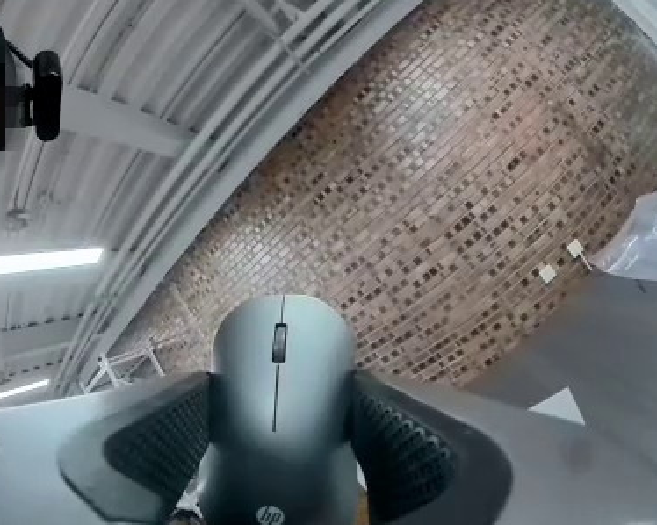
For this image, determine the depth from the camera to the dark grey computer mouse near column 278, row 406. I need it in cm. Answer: Roughly 9.0 centimeters
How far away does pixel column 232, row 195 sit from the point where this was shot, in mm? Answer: Roughly 2188 millimeters
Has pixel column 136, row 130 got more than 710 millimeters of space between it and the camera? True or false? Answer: True
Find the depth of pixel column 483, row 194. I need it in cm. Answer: Roughly 160.6 centimeters
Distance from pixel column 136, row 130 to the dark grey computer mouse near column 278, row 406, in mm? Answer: Roughly 2036 millimeters
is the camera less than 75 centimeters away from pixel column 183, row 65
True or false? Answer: False
